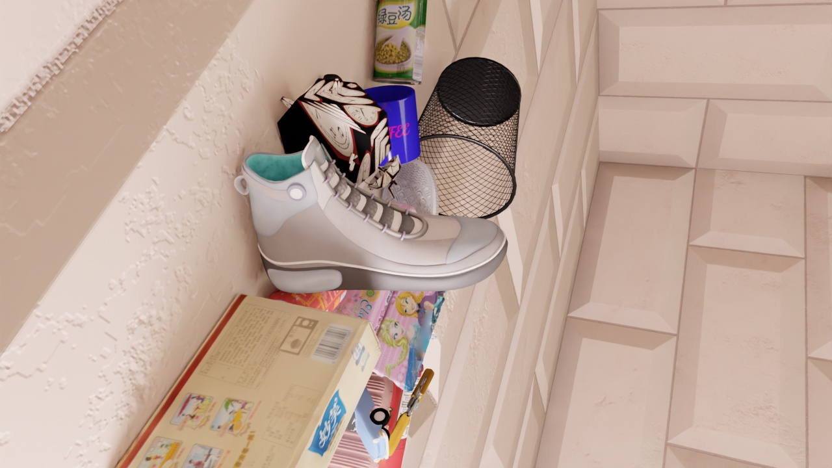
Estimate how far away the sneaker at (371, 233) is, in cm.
58.5
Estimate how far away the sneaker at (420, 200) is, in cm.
89.7
